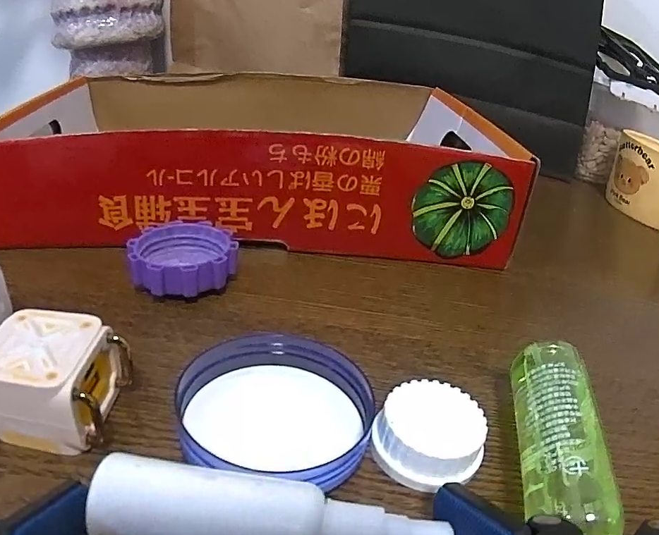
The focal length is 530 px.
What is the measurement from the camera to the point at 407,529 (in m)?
0.113

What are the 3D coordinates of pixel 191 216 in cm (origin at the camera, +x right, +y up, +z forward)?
(-7.4, 2.9, 27.9)

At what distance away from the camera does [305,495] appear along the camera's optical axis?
11.8 centimetres

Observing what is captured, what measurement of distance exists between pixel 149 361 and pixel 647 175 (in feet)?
1.552

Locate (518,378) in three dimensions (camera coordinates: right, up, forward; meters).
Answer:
(0.073, -0.040, 0.189)

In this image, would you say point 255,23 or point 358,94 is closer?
point 358,94

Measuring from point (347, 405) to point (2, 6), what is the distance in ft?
2.560

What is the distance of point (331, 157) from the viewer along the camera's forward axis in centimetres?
26.7

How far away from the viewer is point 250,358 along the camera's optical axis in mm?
199

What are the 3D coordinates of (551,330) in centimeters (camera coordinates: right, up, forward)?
(11.9, -2.9, 26.1)

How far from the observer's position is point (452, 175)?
27.6cm

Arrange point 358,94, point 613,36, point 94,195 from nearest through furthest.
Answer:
point 94,195, point 358,94, point 613,36

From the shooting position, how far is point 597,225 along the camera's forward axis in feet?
1.394

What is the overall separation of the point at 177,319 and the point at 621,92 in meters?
0.504

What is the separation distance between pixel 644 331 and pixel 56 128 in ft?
1.480

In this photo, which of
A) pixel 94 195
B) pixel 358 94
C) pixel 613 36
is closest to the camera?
pixel 94 195

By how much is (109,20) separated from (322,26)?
0.231 metres

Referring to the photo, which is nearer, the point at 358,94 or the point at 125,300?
the point at 125,300

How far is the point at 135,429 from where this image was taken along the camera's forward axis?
6.65 inches

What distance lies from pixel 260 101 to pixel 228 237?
0.252 m

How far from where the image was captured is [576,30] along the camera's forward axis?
1.504ft

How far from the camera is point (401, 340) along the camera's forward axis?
236 millimetres

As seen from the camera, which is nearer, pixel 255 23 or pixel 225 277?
pixel 225 277
